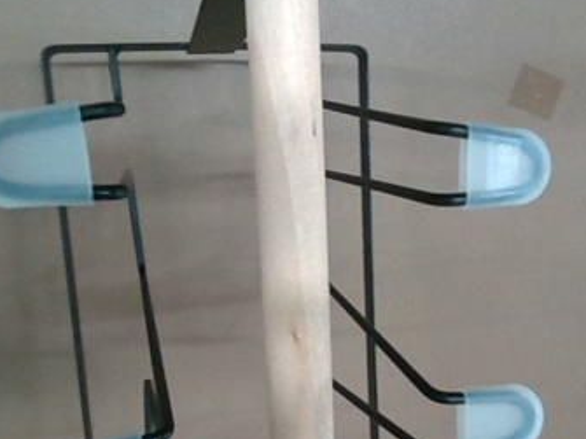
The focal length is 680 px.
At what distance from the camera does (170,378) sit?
0.374 metres

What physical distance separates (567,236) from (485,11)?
0.148 meters

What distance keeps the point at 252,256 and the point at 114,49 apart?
122 mm

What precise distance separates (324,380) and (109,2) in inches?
9.67

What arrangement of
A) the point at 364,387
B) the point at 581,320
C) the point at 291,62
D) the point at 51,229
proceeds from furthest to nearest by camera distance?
1. the point at 581,320
2. the point at 364,387
3. the point at 51,229
4. the point at 291,62

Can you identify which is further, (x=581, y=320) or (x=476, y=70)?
(x=581, y=320)

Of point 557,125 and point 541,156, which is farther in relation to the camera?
point 557,125

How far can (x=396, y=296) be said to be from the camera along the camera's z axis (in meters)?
0.395

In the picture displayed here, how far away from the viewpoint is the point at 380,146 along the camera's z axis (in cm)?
37.0

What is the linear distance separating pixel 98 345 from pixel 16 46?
0.151 metres

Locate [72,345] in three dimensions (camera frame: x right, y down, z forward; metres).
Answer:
(-0.114, 0.066, 0.359)

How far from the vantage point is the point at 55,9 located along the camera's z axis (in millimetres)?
320

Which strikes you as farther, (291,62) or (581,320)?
(581,320)

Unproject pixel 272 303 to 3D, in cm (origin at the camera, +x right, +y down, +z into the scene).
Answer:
(-0.4, 1.7, 13.5)

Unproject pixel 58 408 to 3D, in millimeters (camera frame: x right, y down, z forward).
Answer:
(-124, 101, 365)

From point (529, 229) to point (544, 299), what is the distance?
5.1 centimetres

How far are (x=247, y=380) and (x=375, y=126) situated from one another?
159 mm

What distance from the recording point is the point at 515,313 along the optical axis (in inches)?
16.44

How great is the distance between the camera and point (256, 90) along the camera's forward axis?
12.9 cm

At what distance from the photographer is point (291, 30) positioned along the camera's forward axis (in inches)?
4.91

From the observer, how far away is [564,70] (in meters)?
0.384

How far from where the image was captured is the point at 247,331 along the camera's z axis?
1.242 ft

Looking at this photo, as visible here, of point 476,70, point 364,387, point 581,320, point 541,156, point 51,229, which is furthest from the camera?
point 581,320
